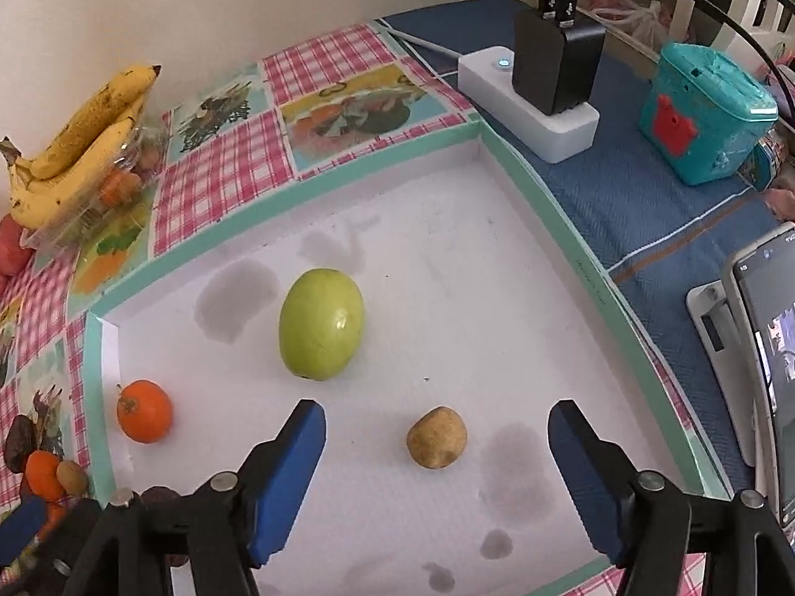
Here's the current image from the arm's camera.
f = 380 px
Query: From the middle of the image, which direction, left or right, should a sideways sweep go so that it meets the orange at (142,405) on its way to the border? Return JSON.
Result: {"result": "left"}
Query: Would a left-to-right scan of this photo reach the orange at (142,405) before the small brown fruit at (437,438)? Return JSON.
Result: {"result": "yes"}
